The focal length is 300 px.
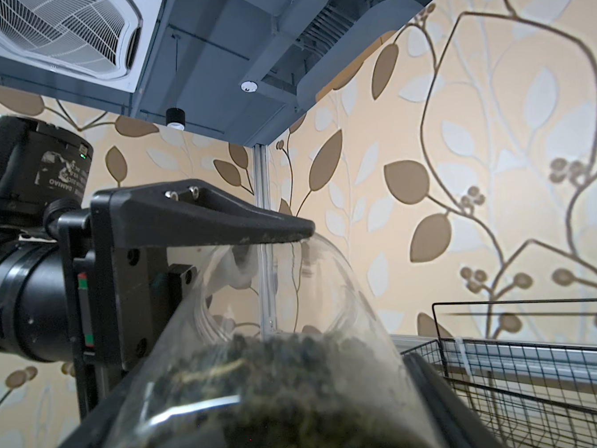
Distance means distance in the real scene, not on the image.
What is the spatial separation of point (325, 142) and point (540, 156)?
0.424m

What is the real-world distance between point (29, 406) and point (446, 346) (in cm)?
72.7

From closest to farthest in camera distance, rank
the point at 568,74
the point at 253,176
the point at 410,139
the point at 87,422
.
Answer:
the point at 87,422 → the point at 568,74 → the point at 410,139 → the point at 253,176

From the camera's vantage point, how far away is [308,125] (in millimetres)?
798

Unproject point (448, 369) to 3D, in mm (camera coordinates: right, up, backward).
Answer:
(212, -193, -460)

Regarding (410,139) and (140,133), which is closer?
(410,139)

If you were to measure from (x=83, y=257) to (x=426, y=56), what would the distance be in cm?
59.7

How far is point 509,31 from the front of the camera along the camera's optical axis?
1.423 ft

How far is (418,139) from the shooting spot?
1.764 ft

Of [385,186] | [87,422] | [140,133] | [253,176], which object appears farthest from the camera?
[253,176]

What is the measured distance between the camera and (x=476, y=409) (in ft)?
1.438

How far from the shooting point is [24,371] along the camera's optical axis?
1.739 ft

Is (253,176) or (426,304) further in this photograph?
(253,176)

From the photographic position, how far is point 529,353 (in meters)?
0.386

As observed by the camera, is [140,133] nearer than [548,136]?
No

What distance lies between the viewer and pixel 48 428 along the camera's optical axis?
536 mm

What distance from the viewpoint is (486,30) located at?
457mm

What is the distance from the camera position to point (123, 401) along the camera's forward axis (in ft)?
0.252

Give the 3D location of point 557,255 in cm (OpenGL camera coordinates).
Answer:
(30.5, -3.3, -38.5)

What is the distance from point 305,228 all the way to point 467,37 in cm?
49.9

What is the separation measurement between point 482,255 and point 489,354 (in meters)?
0.121

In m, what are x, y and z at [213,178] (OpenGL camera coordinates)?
(-0.255, 0.128, -0.860)

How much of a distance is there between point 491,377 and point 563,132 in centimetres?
29.9
